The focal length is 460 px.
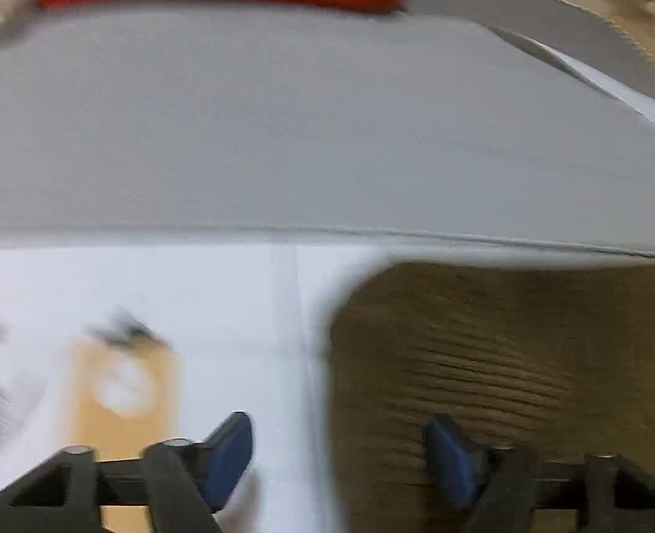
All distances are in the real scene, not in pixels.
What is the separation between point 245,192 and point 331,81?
19.2 cm

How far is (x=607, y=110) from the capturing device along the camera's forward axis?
55.0cm

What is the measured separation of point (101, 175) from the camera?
1.001 feet

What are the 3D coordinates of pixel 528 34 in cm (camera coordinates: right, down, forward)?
(35.2, -42.6, 69.7)

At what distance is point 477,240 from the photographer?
12.32 inches

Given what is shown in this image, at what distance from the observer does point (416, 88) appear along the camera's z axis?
0.46 meters

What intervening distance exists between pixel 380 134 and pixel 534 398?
271mm

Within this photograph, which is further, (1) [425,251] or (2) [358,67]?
(2) [358,67]

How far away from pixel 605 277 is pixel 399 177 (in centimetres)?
17.7

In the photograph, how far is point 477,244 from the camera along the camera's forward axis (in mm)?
310

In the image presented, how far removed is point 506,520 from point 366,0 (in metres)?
0.68

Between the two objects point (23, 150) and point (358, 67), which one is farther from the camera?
point (358, 67)

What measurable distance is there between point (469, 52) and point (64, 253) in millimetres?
551

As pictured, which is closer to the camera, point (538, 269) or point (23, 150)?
point (538, 269)

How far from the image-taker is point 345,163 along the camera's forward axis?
13.71 inches

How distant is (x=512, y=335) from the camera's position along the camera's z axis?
194 millimetres

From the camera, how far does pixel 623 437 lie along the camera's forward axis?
174 mm

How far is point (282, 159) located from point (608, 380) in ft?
0.87

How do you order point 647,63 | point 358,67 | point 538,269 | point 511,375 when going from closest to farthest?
1. point 511,375
2. point 538,269
3. point 358,67
4. point 647,63

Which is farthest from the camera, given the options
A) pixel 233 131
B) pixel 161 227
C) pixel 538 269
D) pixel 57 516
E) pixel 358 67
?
pixel 358 67

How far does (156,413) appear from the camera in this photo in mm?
203

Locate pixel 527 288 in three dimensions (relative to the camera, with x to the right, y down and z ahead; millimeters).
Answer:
(97, 9, 208)

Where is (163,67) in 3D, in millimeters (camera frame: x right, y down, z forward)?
(-167, -206, 419)
